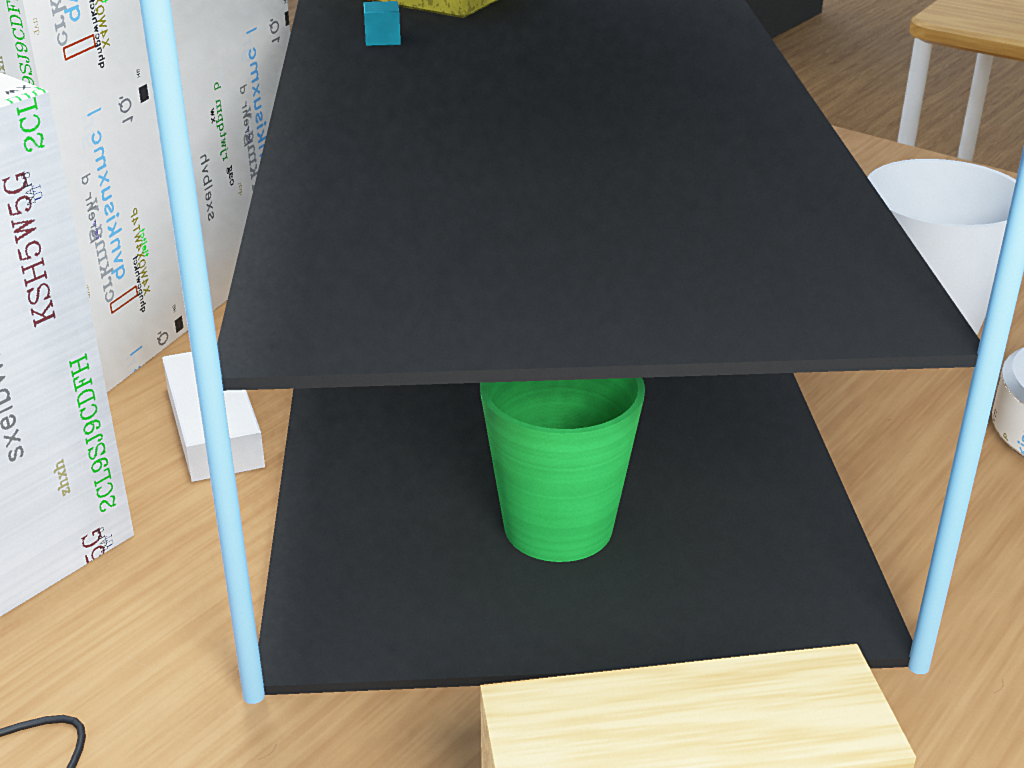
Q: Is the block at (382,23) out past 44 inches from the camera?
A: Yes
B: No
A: B
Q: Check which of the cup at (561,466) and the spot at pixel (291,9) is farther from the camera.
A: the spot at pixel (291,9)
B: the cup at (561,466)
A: A
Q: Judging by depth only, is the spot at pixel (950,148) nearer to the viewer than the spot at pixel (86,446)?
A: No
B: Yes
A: A
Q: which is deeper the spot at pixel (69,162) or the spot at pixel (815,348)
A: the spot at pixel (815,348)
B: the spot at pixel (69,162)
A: B
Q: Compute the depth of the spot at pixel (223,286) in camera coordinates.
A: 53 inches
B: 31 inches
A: B
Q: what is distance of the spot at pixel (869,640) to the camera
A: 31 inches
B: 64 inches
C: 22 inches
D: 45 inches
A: C
